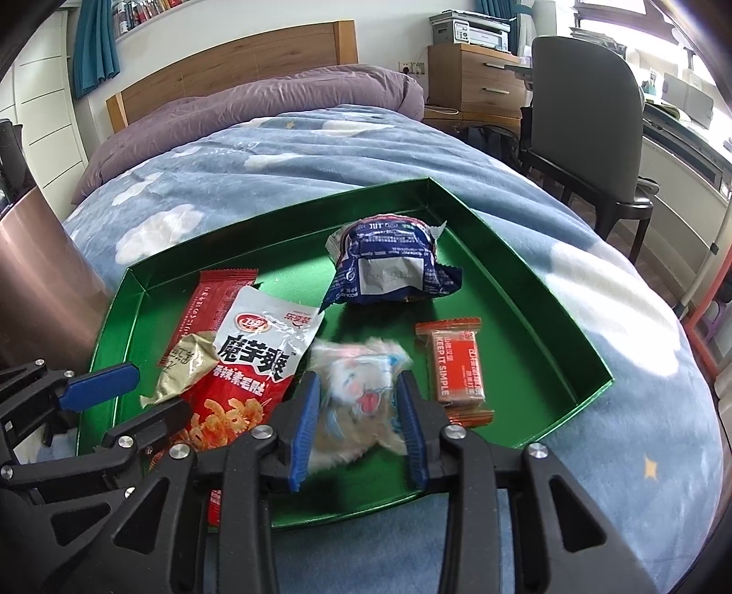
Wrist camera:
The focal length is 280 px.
Q1. Is the green tray @ <509, 273> farther from the camera than the blue cloud-print blanket @ <298, 156>? Yes or no?
A1. no

Q2. How far off is the dark blue bag @ <389, 265> from whoever took this picture?
A2. 0.151 m

Q3. How far from the camera would you say the nightstand @ <476, 78> is?
A3. 1.013 m

Q4. Find the depth of the purple pillow @ <275, 101>.
A4. 0.789 m

Q5. Compute the depth of the orange bar @ <458, 366> in camera coordinates.
A5. 0.127 m

Q6. So how far is the nightstand @ <476, 78> from the orange bar @ <458, 366>?
A6. 1.616 m

